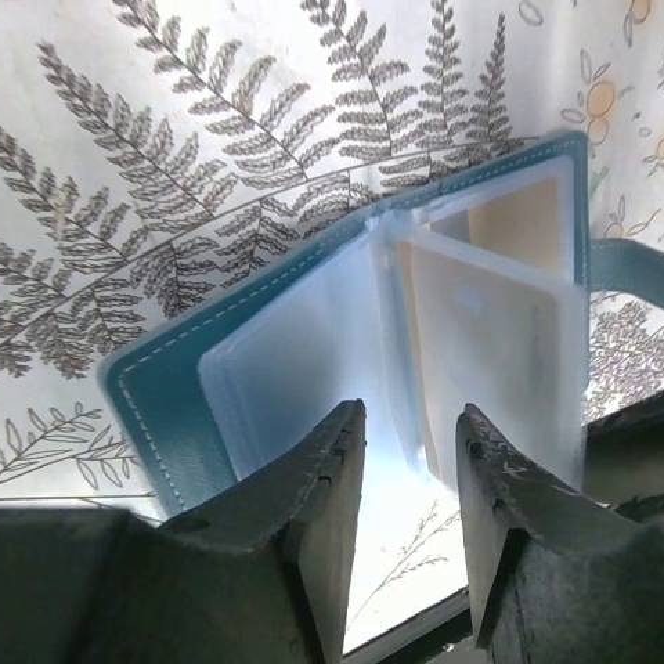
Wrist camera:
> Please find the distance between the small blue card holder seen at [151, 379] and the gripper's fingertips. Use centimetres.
6.0 cm
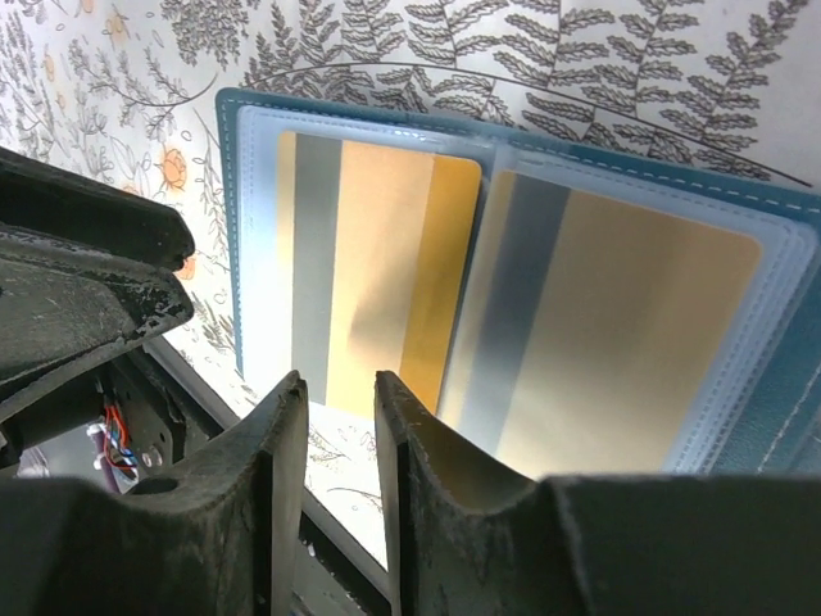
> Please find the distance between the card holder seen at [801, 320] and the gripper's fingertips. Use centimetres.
9.8 cm
